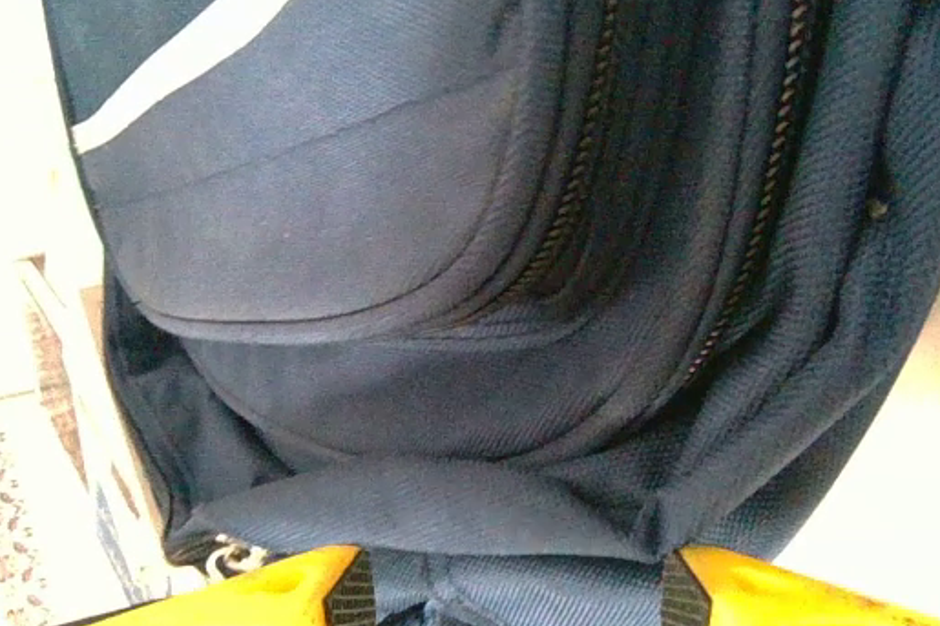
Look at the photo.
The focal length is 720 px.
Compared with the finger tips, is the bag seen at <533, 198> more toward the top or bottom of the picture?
top

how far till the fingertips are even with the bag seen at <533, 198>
about 1.5 centimeters

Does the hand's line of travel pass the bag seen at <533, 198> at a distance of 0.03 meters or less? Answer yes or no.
no

